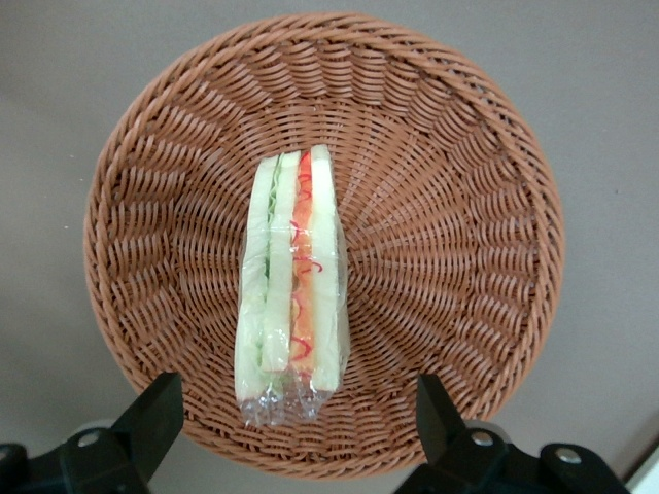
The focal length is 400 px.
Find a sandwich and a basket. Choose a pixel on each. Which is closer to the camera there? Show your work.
Sandwich: at (290, 283), depth ~ 20.1 cm
Basket: at (463, 247), depth ~ 28.0 cm
Depths: 20.1 < 28.0
Answer: sandwich
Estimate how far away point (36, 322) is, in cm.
31.3
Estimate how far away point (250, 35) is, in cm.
21.6
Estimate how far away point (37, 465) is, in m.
0.101
